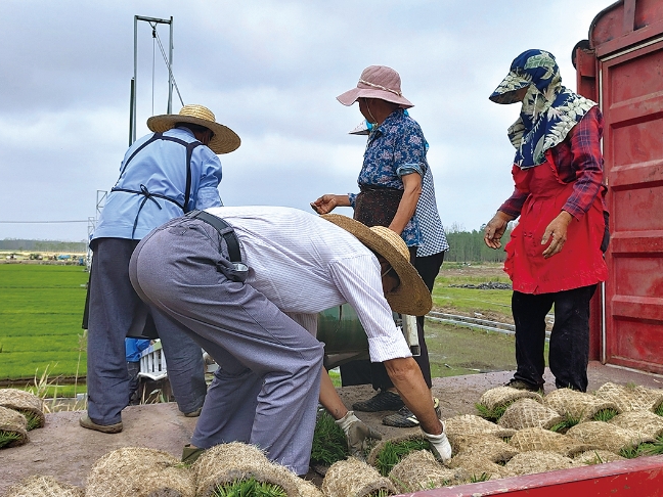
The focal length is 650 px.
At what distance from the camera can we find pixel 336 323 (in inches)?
127

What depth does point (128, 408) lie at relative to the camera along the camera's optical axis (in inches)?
144

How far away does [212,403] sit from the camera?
9.01 ft

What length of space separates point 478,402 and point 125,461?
2191 millimetres

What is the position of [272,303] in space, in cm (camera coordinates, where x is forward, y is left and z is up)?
(249, 23, -21)

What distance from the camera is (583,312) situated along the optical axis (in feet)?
11.4

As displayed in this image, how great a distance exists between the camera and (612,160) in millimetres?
4547

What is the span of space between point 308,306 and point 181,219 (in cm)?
60

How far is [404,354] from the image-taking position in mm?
2318

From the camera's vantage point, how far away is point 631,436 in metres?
2.57

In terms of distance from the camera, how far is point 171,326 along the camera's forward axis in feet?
11.0

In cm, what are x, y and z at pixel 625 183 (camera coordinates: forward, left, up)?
(442, -198, 44)

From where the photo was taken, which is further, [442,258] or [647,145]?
[647,145]

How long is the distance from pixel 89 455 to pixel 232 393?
72cm

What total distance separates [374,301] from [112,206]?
1.62 meters

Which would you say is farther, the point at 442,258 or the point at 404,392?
the point at 442,258

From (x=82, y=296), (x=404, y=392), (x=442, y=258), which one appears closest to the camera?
(x=404, y=392)

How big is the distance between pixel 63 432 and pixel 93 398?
9.5 inches

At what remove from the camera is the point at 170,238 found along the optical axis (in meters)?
2.36

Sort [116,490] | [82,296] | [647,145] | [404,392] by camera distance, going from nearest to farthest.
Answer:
[116,490], [404,392], [647,145], [82,296]

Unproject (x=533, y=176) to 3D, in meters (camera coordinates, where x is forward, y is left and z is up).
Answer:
(3.61, -1.12, 0.40)

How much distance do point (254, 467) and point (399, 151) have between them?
6.43 ft
